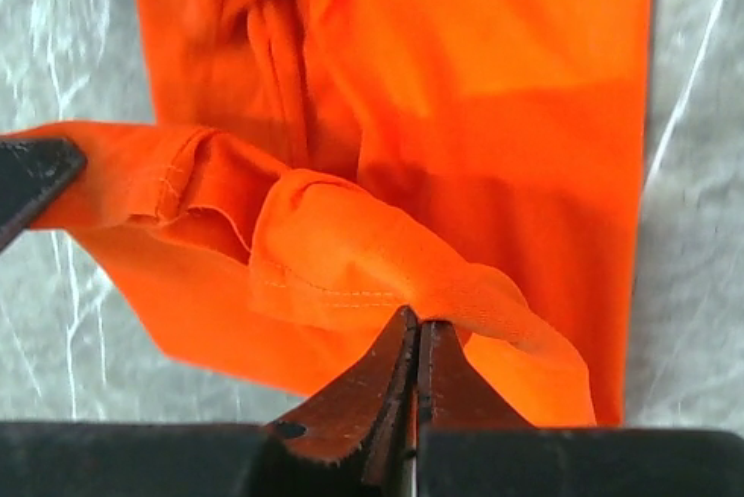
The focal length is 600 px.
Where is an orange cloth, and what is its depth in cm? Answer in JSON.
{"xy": [398, 75], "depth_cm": 22.1}
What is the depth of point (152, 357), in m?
0.34
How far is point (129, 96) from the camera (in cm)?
29.0
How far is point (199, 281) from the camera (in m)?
0.25
